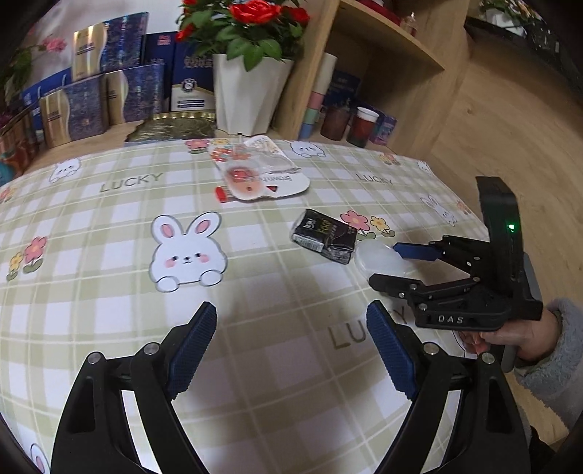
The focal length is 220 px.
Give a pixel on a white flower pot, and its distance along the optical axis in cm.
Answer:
(244,95), 37.4 cm

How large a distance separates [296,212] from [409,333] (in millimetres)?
204

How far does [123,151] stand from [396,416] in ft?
1.640

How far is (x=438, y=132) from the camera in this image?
1.926ft

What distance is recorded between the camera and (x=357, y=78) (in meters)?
0.640

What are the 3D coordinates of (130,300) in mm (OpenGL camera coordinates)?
(-129, -47, -143)

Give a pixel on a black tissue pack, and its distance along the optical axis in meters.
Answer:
(324, 237), 0.218 meters

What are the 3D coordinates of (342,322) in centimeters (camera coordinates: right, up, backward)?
(4.5, -6.8, -17.9)

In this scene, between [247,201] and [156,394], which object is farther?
[247,201]

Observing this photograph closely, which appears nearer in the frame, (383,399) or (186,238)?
(383,399)

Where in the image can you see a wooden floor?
(510, 128)

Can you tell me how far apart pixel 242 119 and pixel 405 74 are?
1.945 feet

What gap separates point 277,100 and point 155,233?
1.329 ft

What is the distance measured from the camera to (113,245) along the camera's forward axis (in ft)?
0.555

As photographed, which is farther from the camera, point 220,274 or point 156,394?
point 220,274

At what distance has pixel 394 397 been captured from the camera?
0.137m

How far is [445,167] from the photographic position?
60.5 cm

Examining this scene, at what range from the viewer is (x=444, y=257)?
0.211 meters

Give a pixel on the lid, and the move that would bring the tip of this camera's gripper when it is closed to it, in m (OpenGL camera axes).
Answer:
[377,257], offset (0.100, 0.018, -0.110)

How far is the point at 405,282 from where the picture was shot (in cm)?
17.8

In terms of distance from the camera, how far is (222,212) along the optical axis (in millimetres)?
236

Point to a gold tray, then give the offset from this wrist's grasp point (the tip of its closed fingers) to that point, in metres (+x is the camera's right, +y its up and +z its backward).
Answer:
[175, 126], offset (-0.281, 0.319, -0.313)
